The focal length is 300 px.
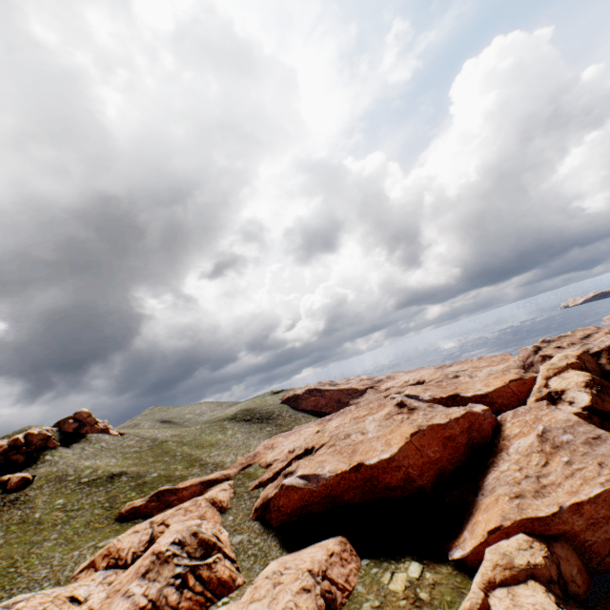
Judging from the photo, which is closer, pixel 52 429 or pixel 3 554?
pixel 3 554

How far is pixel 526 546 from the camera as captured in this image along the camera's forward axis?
27984mm

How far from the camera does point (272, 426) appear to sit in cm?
7825

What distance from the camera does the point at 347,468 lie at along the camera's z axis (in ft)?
143

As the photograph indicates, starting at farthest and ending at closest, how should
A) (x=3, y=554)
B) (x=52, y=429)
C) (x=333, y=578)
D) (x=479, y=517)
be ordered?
(x=52, y=429) → (x=3, y=554) → (x=479, y=517) → (x=333, y=578)

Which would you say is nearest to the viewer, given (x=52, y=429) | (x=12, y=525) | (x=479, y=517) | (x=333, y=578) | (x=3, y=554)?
(x=333, y=578)

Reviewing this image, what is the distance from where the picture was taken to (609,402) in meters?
50.4

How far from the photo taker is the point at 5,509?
50781 mm

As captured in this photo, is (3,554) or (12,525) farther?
(12,525)

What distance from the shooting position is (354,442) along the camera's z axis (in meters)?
52.2

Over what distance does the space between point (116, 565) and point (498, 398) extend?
67.5 m

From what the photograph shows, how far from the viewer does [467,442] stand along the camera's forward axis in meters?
49.5

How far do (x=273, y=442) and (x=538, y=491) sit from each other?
1908 inches

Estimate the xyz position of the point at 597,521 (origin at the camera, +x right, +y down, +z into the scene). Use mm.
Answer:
(26699, 19817, 27875)

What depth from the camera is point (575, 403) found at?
51.8 m

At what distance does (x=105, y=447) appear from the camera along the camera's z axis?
235 feet

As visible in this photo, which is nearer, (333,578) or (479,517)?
(333,578)

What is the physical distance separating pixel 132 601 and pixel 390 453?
105 ft

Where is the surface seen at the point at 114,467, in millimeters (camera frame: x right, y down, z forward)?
(-38751, 33118, 62156)

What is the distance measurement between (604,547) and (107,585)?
50.4m

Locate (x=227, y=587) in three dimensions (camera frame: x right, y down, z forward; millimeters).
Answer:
(-8198, 29824, 32188)

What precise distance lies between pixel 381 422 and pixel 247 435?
3349 cm

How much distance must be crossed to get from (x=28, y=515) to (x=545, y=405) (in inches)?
3287
